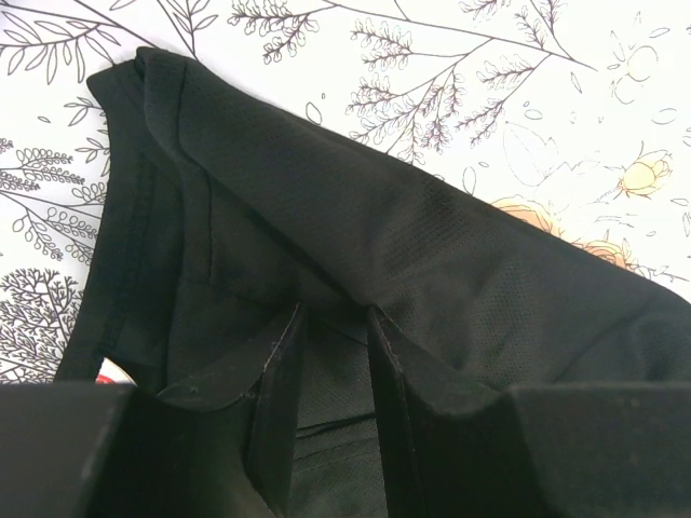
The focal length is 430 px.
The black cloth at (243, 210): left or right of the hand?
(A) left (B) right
A
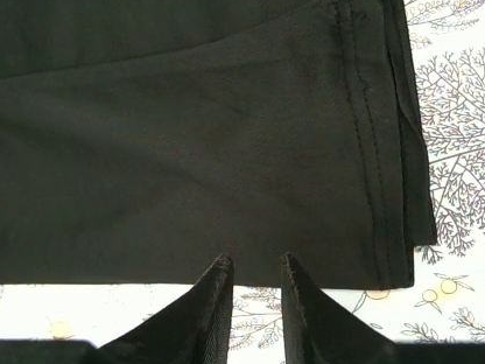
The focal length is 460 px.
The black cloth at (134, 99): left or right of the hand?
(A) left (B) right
A
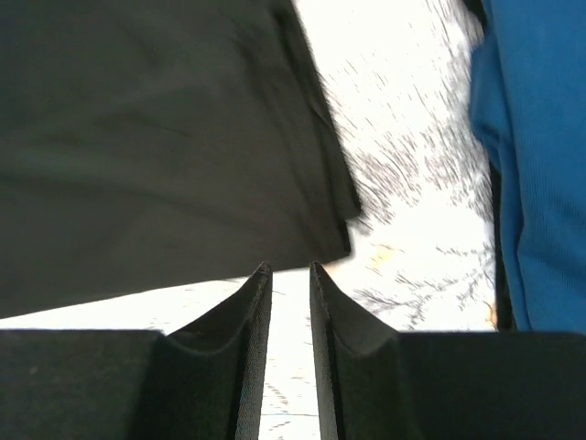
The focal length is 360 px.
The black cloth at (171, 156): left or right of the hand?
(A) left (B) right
A
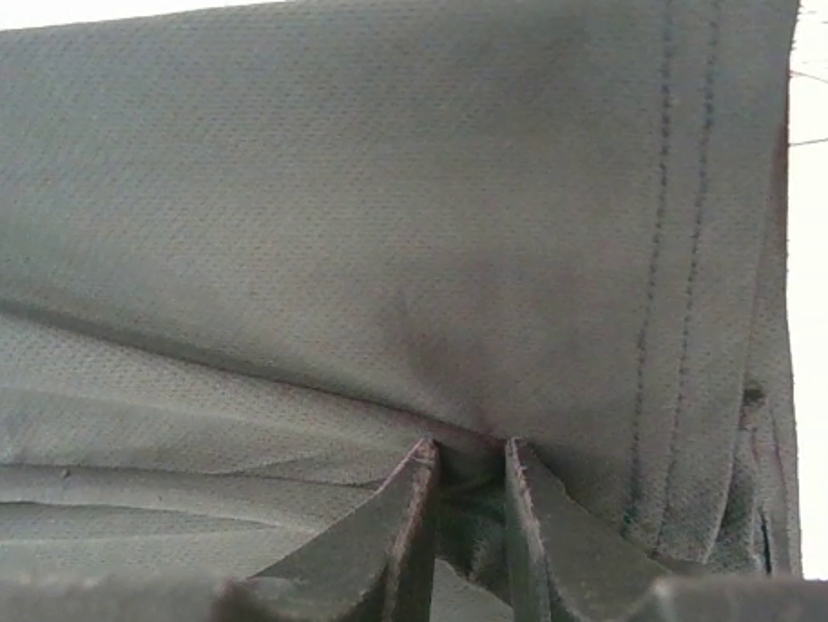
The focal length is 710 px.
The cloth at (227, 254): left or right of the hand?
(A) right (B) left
B
